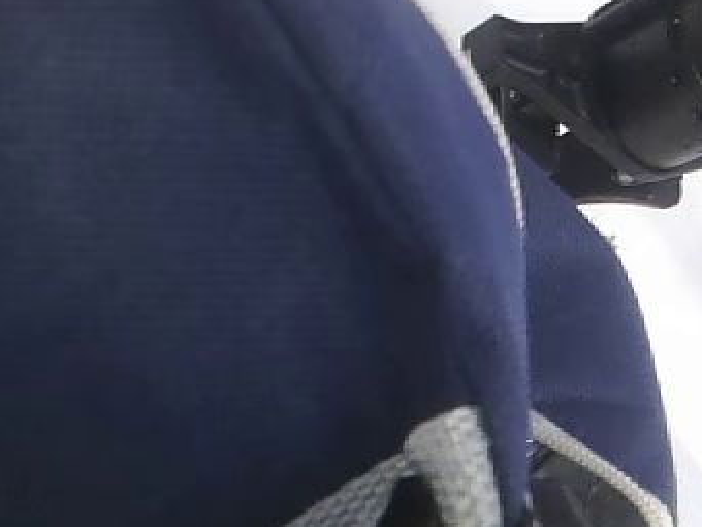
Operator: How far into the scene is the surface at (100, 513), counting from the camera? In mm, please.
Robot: The camera is 125 millimeters from the surface at (100, 513).
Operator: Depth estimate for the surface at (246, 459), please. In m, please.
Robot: About 0.124 meters from the camera.
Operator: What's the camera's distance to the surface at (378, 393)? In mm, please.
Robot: 123 millimeters from the camera.
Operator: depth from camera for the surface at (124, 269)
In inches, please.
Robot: I'd say 4.8 inches.
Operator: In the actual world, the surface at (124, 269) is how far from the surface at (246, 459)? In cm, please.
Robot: 2.7 centimeters
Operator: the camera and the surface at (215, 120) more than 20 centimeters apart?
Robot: No
